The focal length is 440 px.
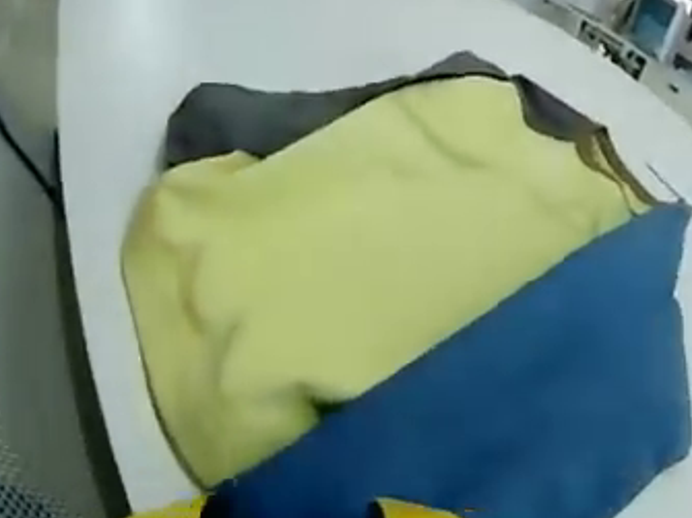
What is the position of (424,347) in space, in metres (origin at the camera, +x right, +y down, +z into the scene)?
(0.033, 0.036, 0.177)

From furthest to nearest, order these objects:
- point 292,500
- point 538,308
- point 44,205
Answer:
point 44,205, point 538,308, point 292,500

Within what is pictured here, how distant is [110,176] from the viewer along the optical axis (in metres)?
0.224

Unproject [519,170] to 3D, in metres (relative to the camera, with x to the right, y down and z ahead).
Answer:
(0.130, -0.068, 0.305)

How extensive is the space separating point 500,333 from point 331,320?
0.236 ft

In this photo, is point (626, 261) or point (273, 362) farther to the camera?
point (626, 261)

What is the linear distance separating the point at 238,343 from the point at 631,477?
18.8cm

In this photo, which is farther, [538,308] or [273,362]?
[538,308]

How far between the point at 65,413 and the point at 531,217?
0.282 metres

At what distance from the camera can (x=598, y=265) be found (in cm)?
21.7

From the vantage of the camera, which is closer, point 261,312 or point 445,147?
point 261,312

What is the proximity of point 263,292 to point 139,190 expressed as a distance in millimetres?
103

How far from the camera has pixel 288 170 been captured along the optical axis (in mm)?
220

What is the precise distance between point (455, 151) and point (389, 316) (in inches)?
6.38

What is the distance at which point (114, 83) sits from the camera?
0.307m

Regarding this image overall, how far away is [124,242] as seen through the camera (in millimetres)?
190

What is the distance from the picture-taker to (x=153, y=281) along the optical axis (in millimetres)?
173

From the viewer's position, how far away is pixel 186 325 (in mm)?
161

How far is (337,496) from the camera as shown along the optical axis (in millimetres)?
120

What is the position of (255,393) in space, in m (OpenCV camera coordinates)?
(-0.032, 0.047, 0.146)

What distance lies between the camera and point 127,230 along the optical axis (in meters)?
0.196

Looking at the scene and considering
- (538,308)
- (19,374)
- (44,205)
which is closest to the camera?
(19,374)

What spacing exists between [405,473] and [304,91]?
274mm
